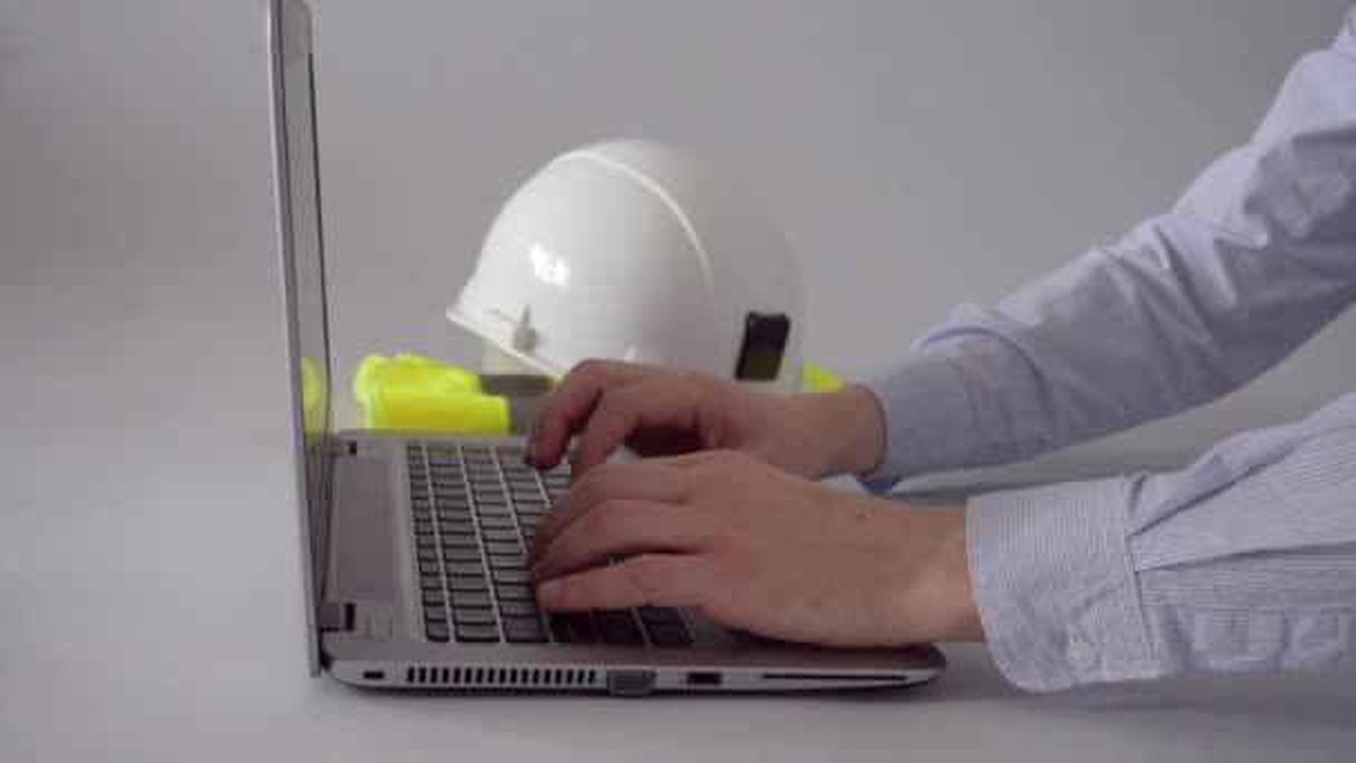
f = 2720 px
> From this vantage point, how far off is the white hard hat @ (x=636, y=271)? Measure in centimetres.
160.9 centimetres
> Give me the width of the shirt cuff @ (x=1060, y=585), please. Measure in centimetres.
8.8 centimetres
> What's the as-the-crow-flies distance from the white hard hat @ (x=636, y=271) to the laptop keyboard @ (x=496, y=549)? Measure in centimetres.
37.0 centimetres
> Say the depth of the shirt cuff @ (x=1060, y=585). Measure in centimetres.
118.5 centimetres
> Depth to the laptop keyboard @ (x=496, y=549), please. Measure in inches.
50.1 inches
